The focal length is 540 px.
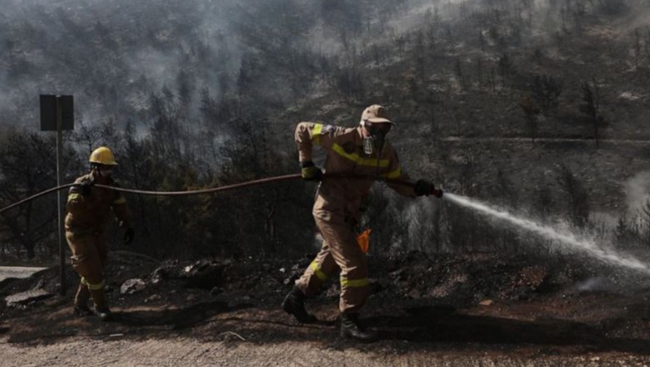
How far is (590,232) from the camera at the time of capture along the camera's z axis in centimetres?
3130

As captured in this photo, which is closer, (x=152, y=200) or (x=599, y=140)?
(x=152, y=200)

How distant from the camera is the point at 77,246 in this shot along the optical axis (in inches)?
220

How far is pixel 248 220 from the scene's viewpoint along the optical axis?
27578 mm

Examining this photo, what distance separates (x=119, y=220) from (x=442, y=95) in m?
71.0

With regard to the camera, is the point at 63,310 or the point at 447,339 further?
the point at 63,310

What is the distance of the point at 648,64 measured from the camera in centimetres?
7000

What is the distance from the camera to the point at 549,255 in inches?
239

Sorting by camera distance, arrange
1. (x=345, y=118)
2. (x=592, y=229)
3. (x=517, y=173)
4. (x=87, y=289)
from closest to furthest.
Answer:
1. (x=87, y=289)
2. (x=592, y=229)
3. (x=517, y=173)
4. (x=345, y=118)

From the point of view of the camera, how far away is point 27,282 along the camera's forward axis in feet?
25.3

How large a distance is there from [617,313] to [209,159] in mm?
71481

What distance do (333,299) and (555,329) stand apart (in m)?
2.04

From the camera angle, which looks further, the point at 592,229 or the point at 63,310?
the point at 592,229

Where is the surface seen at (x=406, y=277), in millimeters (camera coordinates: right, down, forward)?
(817, 943, 5457)

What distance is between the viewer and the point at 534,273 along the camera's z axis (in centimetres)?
491

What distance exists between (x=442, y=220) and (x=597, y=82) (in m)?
44.7

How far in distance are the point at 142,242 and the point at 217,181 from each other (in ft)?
20.9

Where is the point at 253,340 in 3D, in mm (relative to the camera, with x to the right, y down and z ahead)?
(-576, 1270, 4387)

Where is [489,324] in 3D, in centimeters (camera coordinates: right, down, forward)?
(126, 108, 416)

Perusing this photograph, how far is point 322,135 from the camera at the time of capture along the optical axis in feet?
14.0

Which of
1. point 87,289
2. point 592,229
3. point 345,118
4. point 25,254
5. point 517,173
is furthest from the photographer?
point 345,118

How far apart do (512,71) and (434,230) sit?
50861mm

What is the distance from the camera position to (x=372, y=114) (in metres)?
4.23
